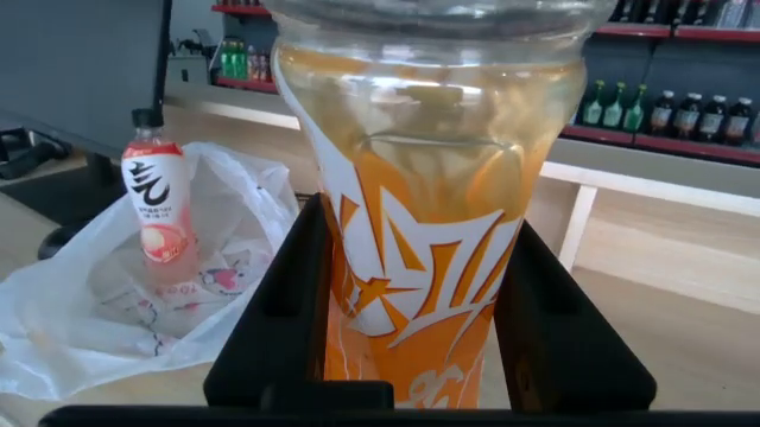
in camera coordinates (x right, y down, z forward), what is the position of the bottle? use centimetres.
(-24.1, -5.3, 41.6)

